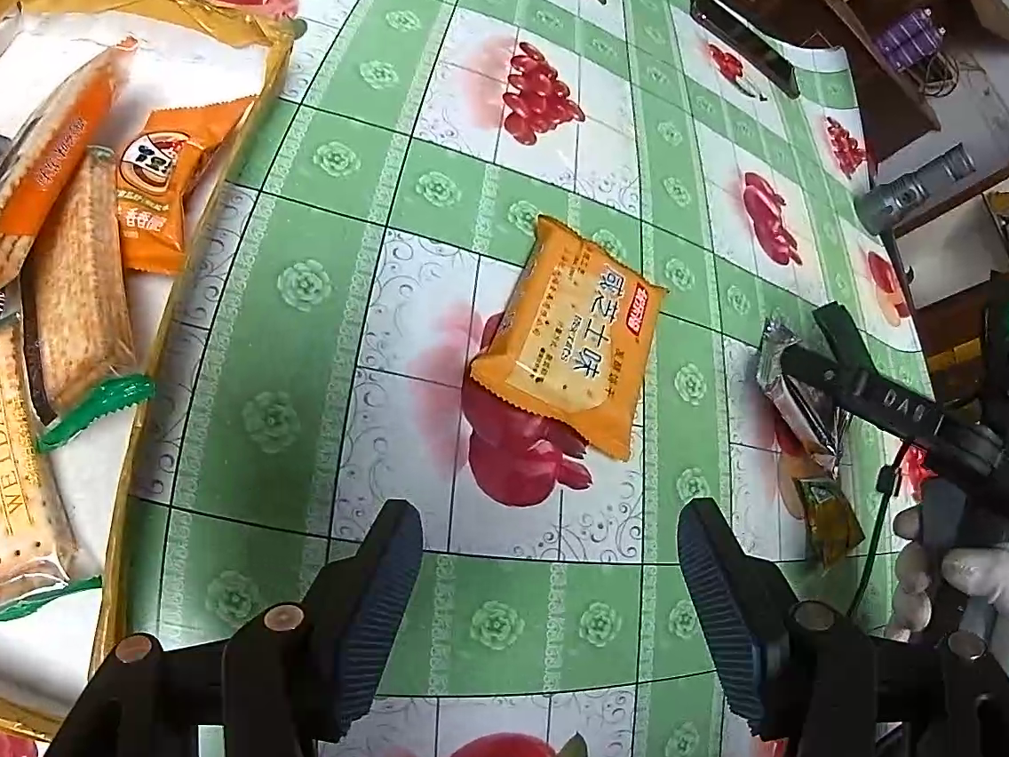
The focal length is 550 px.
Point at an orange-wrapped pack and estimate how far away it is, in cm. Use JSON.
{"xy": [568, 356], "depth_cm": 23.6}
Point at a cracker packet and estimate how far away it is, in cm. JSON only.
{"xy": [79, 356], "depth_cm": 12.1}
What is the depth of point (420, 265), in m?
0.235
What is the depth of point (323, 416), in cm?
19.4
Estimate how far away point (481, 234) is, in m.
0.257
